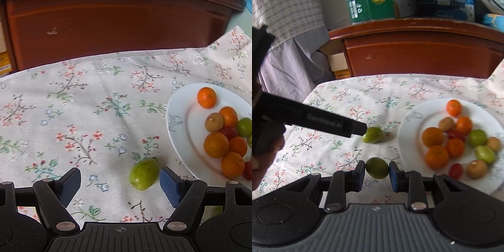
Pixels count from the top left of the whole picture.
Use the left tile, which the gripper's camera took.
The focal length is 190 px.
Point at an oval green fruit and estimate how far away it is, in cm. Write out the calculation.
Position in the image: (143, 174)
Edges: (130, 183), (158, 165)
Span in pixels = √((158 − 130)² + (183 − 165)²) = 33 px
Real span ≈ 3.5 cm
Distance = focal length × real span / span in pixels = 190 × 3.5 / 33 = 20.2 cm
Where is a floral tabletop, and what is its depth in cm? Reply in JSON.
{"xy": [19, 128], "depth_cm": 21.7}
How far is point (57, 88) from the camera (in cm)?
26.5
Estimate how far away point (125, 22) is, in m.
0.274
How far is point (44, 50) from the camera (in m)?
0.258
